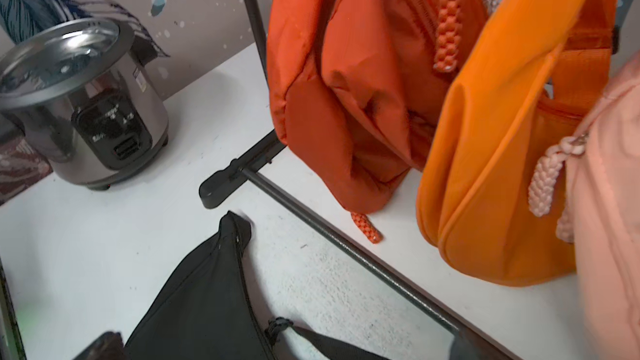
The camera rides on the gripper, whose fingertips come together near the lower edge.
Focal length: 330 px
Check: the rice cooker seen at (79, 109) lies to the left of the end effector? Yes
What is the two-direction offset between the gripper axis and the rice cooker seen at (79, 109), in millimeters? 257 millimeters to the left; 40 millimeters down
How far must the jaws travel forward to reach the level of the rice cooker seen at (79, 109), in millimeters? 324 millimeters
